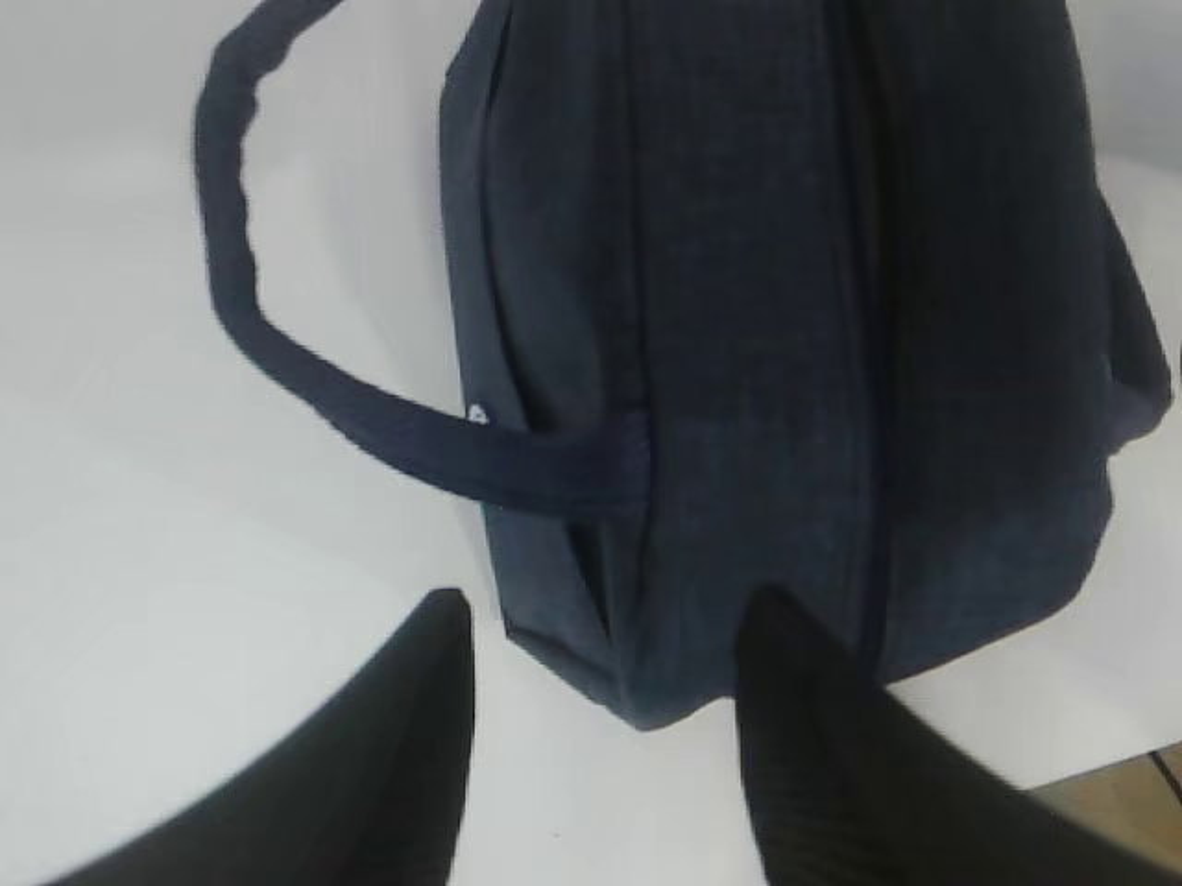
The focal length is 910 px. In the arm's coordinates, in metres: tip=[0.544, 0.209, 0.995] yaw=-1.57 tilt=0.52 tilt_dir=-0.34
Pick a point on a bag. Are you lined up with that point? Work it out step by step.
Bag: pixel (806, 323)
Going straight down, the gripper lands at: (480, 563)
Error right in the image ≈ 0.053 m
Error up in the image ≈ 0.059 m
Image right, in the arm's axes = (cos(yaw), sin(yaw)) = (cos(-1.57), sin(-1.57)) = (0.001, -1.000)
Image up, in the arm's axes = (-sin(yaw), cos(yaw)) = (1.000, 0.001)
Move = error right * image right + error up * image up = 0.053 * (0.001, -1.000) + 0.059 * (1.000, 0.001) = (0.059, -0.053) m
New position = tip + move = (0.544, 0.209) + (0.059, -0.053) = (0.603, 0.156) m
Distance to move = sqrt(0.059^2 + (-0.053)^2) = 0.079 m
Lined up (within 0.02 m)? 0.079 >= 0.02, so no
